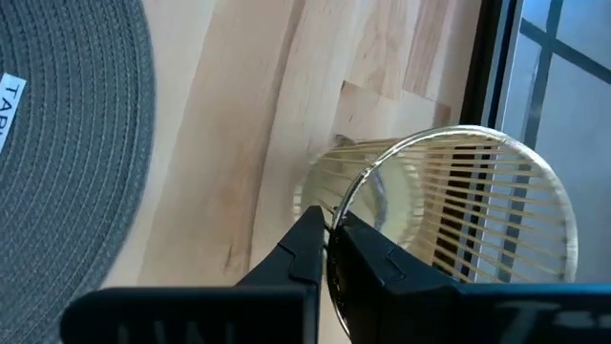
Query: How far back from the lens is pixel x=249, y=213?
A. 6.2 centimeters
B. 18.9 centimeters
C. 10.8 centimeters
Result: B
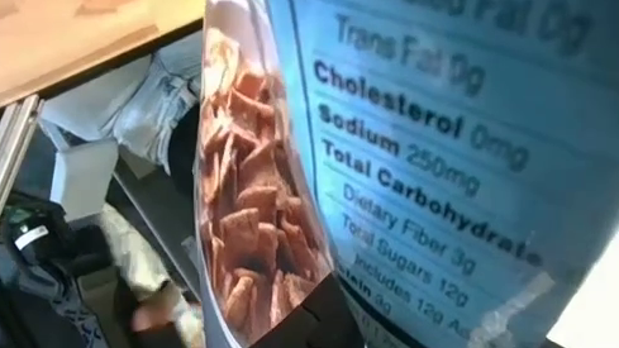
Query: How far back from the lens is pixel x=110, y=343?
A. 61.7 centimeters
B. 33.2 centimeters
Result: A
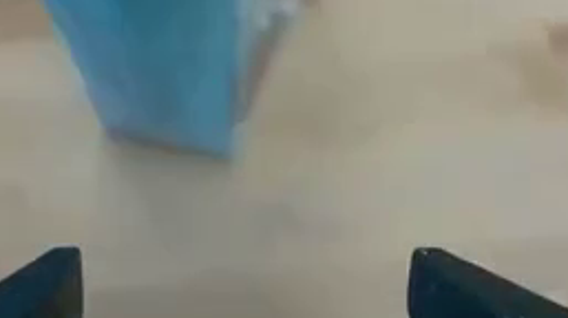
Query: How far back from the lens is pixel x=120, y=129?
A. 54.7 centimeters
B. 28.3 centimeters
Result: B
